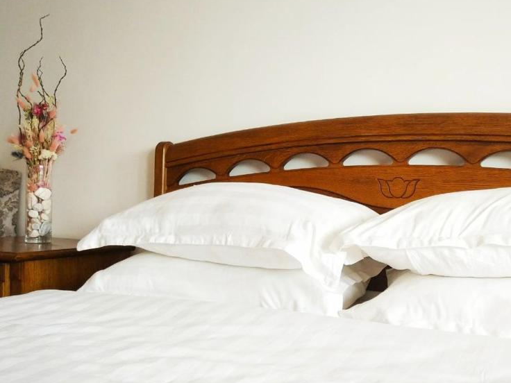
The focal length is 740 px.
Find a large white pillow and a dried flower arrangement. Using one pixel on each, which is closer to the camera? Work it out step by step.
Large white pillow: pixel (239, 227), depth ≈ 161.8 cm
Dried flower arrangement: pixel (37, 143), depth ≈ 208.9 cm
Depths: 161.8 < 208.9
Answer: large white pillow
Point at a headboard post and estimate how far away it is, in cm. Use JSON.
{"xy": [160, 168], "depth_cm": 210.7}
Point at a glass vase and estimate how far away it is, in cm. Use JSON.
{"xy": [38, 204], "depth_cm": 209.2}
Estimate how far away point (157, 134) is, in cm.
219.5
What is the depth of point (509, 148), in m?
1.750
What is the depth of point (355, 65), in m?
1.954
